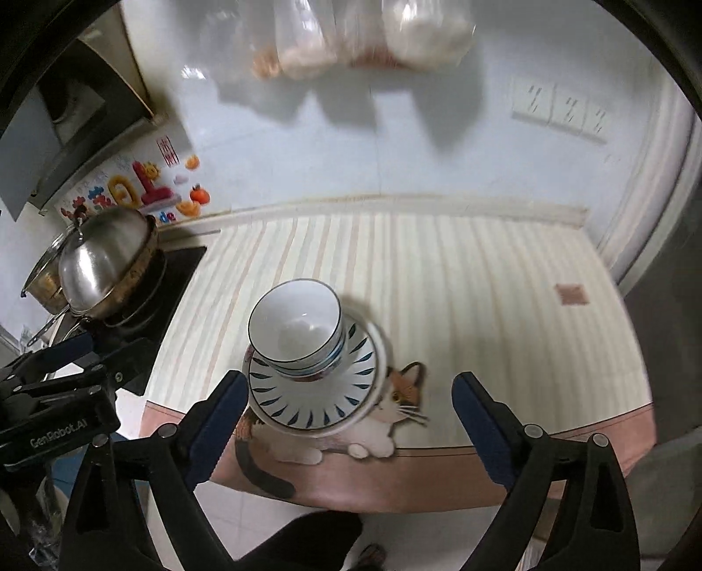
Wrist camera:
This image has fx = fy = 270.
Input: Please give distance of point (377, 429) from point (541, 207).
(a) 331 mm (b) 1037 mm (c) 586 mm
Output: (c) 586 mm
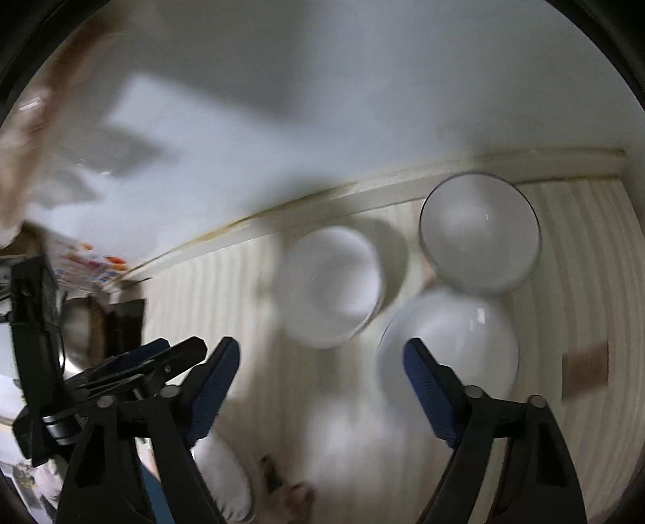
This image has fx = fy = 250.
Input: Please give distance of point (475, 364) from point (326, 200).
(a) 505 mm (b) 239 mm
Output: (b) 239 mm
